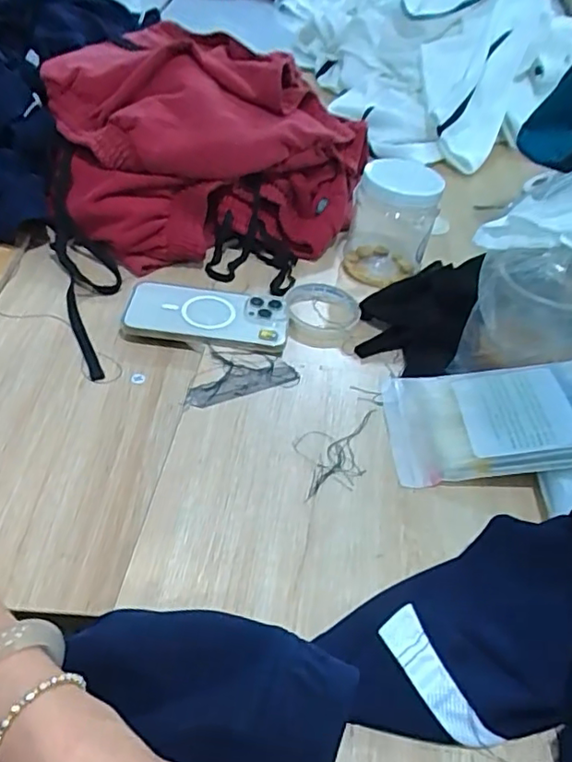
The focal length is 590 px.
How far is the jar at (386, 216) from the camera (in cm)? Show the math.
Opposite edges: (405, 159), (374, 288)
Actual size across the view ≈ 15.8 cm
Size in the image = √((405 - 374)² + (288 - 159)²) = 133 px
Depth = focal length × actual size / size in the image = 590 × 15.8 / 133 = 70.1 cm
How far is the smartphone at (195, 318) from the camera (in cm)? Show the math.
Opposite edges: (125, 307), (287, 327)
Actual size across the view ≈ 16.5 cm
Size in the image = √((287 - 125)² + (327 - 307)²) = 163 px
Depth = focal length × actual size / size in the image = 590 × 16.5 / 163 = 59.7 cm
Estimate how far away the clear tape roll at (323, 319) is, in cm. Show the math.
Opposite edges: (288, 315), (360, 315)
Actual size across the view ≈ 8.0 cm
Size in the image = 360 - 288 = 72 px
Depth = focal length × actual size / size in the image = 590 × 8.0 / 72 = 65.6 cm
